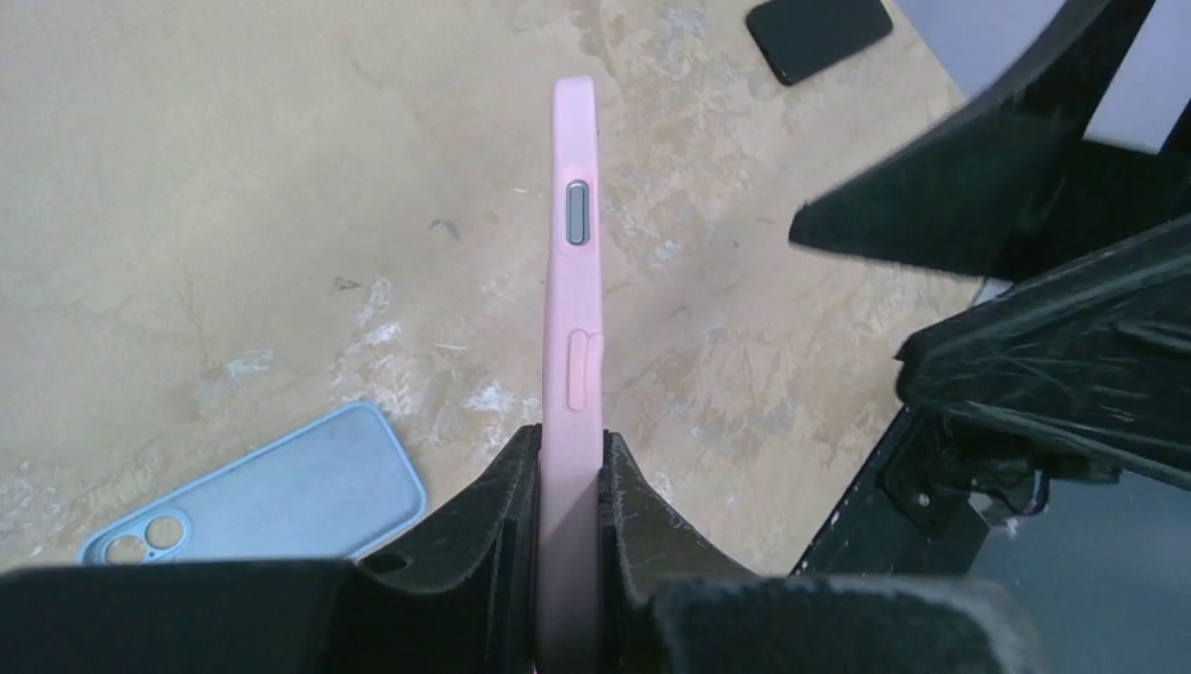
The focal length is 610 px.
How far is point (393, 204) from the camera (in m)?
0.368
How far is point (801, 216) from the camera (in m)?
0.191
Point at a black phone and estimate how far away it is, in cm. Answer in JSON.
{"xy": [808, 31], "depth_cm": 50.7}
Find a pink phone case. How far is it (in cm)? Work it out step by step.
Location: (568, 462)
Opposite edges: (543, 375), (599, 375)
Apparent size = 599 - 543 = 56 px
Real size ≈ 1.1 cm
Distance = focal length × real size / apparent size = 610 × 1.1 / 56 = 12.0 cm
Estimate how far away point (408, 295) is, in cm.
36.3
